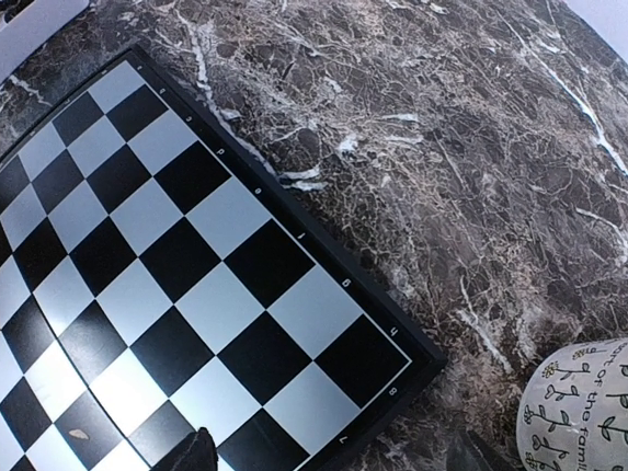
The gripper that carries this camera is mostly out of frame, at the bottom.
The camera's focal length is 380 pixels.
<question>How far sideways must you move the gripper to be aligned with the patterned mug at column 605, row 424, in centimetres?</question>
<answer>Close to 11cm to the right.</answer>
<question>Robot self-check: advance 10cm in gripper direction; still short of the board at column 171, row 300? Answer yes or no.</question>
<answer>no</answer>
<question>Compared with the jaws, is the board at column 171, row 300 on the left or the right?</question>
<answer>Left, judging by the image.</answer>
